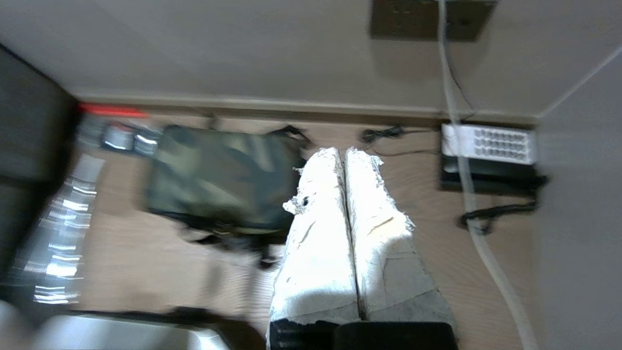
From where the camera sits, does the spot at (28, 223) lie nearer than the spot at (3, 7)? True or false? false
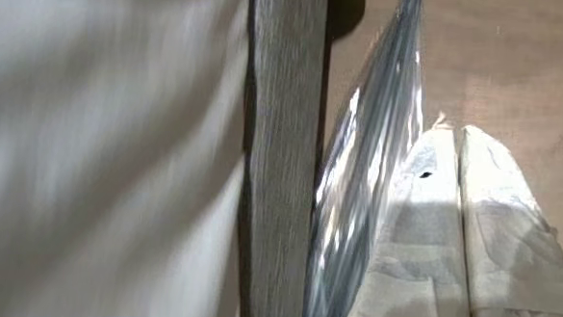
From where the camera sits, does the spot at (137, 273) lie nearer than the spot at (28, 199)? True or false? false
